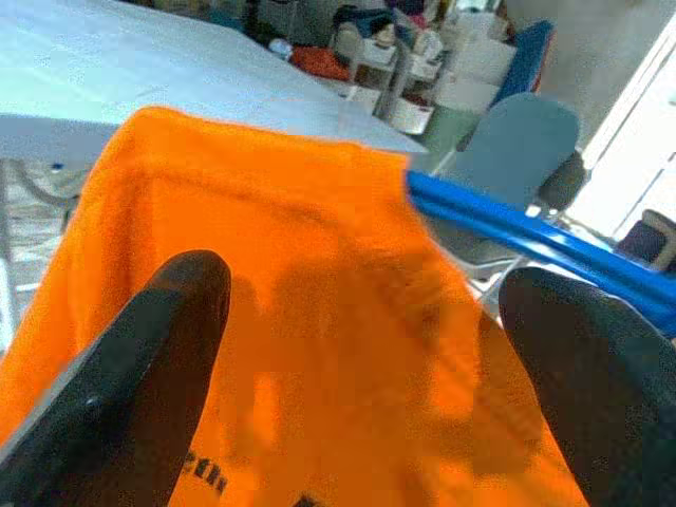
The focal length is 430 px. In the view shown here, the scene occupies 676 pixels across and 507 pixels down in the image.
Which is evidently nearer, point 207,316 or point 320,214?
point 207,316

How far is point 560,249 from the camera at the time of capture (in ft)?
0.335

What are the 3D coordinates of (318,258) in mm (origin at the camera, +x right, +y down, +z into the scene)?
(-6, 2, 109)

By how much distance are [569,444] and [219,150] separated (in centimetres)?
10.4

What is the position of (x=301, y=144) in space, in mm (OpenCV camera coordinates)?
(-10, -27, 109)

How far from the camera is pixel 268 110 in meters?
0.619

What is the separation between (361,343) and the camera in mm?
114

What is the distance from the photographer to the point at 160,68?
2.041 ft

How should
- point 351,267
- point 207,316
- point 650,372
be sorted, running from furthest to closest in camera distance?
point 351,267 → point 207,316 → point 650,372

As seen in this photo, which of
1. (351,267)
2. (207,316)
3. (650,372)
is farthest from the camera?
(351,267)

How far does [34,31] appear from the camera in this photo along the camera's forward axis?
1.910 ft

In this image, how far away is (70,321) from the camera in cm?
12.7

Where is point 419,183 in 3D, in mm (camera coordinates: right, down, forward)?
(19, -16, 103)

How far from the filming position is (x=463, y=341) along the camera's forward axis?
105mm

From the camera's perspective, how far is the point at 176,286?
0.077m

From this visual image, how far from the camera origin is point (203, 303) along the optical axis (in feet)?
0.270

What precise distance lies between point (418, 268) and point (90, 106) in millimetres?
447

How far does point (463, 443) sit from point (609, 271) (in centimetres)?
5.6

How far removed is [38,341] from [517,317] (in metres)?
0.137

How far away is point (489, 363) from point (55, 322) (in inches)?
4.91

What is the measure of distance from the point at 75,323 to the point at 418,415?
102 millimetres

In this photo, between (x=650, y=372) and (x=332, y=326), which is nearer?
(x=650, y=372)

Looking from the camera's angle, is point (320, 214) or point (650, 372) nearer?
point (650, 372)
